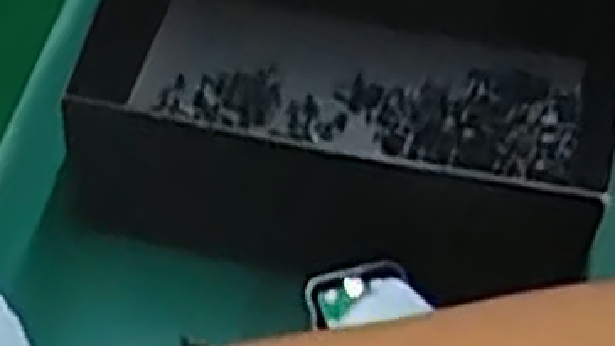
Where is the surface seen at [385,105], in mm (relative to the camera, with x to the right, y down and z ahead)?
(40, -35, 678)

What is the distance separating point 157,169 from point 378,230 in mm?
102

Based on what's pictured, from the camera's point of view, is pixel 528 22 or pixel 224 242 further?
pixel 528 22

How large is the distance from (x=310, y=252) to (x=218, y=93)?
0.13 meters

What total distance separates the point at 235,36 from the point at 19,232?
18.0cm

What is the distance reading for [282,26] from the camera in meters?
0.70

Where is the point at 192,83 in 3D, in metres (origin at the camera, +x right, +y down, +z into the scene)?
(-0.062, -0.049, 0.693)

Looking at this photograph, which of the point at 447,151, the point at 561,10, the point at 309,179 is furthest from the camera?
the point at 561,10

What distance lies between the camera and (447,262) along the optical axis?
22.85 inches

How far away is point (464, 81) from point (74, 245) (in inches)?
9.13

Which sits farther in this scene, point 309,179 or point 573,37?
point 573,37

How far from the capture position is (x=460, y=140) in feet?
2.14

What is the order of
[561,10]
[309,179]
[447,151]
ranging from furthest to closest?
[561,10] → [447,151] → [309,179]

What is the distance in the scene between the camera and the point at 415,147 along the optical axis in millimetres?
652

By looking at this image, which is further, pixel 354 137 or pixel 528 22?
pixel 528 22

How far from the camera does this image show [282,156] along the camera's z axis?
547mm

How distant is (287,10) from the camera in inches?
28.00

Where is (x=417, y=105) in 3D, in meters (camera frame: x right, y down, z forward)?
(0.056, -0.035, 0.676)

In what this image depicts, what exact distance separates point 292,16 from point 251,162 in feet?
0.57

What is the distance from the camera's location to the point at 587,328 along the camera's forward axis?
0.40 m

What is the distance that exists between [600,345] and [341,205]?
0.19m

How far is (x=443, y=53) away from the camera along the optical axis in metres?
0.72

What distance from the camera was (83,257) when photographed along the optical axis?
23.23 inches
